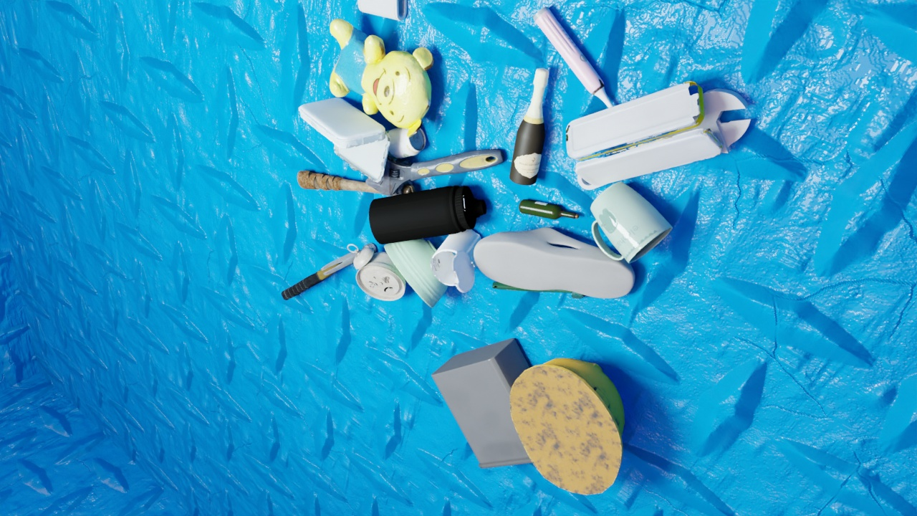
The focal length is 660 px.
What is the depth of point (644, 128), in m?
0.897
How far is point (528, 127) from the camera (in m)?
1.012
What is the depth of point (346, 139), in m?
1.156
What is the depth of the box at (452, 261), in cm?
116.6
